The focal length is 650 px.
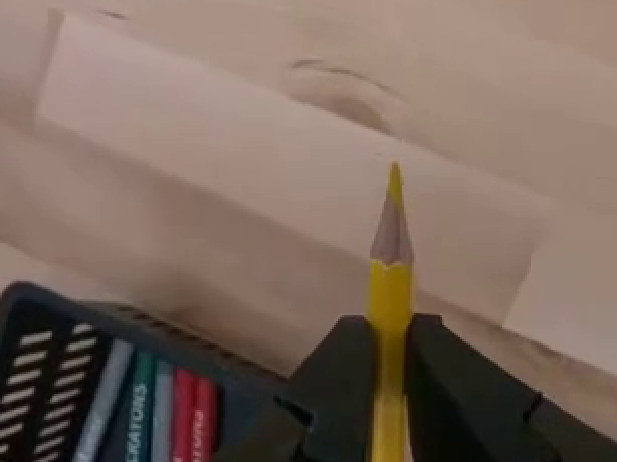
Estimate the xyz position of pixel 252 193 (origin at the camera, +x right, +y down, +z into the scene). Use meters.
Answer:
(-0.020, -0.013, 0.234)

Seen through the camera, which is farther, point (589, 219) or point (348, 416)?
point (589, 219)

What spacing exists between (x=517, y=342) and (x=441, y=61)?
9.7cm

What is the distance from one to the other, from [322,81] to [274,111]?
0.020 m

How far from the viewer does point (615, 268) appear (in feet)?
0.677

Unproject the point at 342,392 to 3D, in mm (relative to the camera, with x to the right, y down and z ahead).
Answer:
(4, 19, 75)

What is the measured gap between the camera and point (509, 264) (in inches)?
8.43

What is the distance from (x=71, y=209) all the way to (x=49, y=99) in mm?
43

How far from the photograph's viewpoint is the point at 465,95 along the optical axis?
0.213m

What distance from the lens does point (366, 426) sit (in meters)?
0.069

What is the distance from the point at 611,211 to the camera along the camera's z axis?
0.205m

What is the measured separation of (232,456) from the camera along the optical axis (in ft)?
0.202

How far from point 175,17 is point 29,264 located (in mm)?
111

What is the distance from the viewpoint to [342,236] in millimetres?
227

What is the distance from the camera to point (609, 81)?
20.2cm

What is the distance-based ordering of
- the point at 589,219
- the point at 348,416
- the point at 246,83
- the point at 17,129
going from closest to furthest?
the point at 348,416 < the point at 589,219 < the point at 246,83 < the point at 17,129

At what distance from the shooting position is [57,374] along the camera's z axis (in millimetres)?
231

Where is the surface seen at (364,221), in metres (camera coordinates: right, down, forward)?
(0.020, -0.003, 0.225)

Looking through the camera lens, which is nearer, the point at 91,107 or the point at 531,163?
the point at 531,163

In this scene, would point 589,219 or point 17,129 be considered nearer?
point 589,219

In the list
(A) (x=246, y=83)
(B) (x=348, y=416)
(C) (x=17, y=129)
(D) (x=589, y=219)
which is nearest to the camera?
(B) (x=348, y=416)

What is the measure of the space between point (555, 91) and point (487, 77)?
2.2 cm

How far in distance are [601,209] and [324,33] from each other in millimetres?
109
